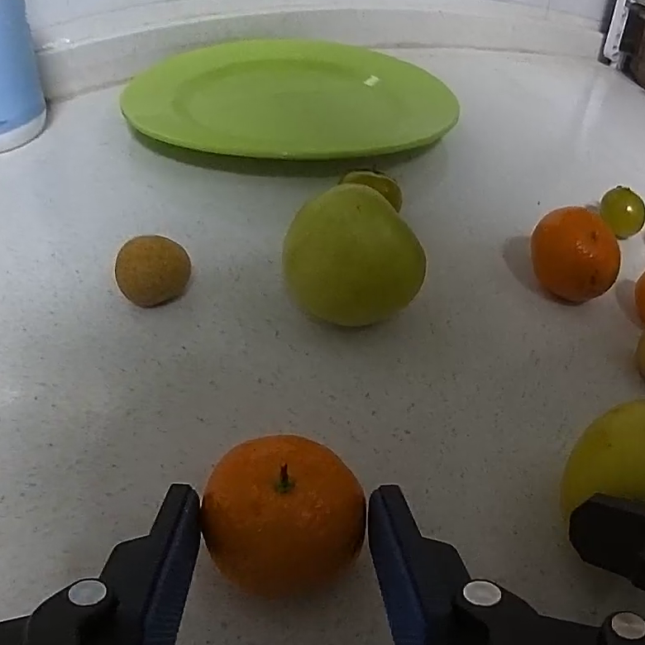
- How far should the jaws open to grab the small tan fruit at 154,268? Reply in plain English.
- Maybe 2.9 centimeters.
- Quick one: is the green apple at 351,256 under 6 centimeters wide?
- Yep
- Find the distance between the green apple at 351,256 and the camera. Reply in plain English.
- I'd say 15.5 centimeters.
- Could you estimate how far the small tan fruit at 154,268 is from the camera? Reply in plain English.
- That's 17.8 centimeters.
